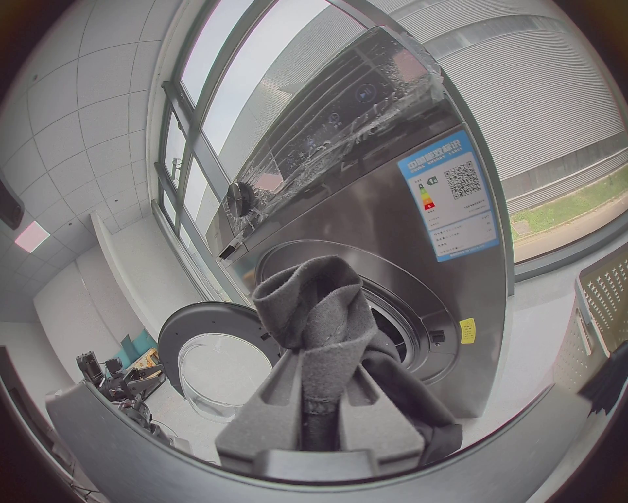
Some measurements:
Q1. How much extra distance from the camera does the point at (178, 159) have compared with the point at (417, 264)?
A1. roughly 140.4 centimeters

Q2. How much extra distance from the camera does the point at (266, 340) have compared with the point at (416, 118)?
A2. roughly 31.9 centimeters

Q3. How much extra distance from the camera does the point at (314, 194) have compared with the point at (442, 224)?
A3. roughly 5.6 centimeters

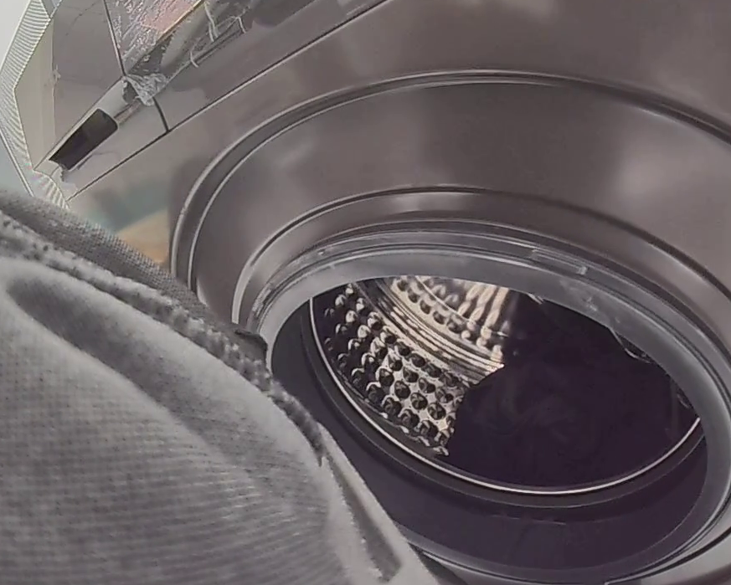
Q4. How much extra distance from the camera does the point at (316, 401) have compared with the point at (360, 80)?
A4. roughly 22.7 centimeters

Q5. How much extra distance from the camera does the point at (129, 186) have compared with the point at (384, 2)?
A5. roughly 13.2 centimeters

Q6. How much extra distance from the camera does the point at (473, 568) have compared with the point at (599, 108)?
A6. roughly 23.1 centimeters

